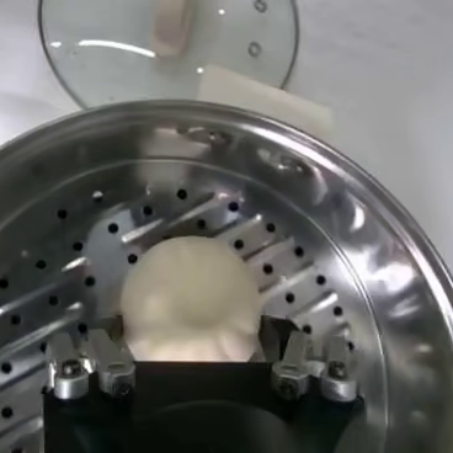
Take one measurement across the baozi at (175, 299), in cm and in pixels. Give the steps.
Physical size ~ 8.1 cm
Endpoints: (121, 299), (262, 299)
Size in pixels = 262 - 121 = 141 px
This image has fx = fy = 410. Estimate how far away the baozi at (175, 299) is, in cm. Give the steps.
Depth = focal length * physical size / size in pixels = 410 * 8.1 / 141 = 23.6 cm
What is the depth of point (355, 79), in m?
0.46
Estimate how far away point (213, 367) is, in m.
0.16
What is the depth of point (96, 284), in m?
0.25
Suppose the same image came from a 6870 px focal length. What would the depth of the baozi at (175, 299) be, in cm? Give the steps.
Depth = focal length * physical size / size in pixels = 6870 * 8.1 / 141 = 394.7 cm
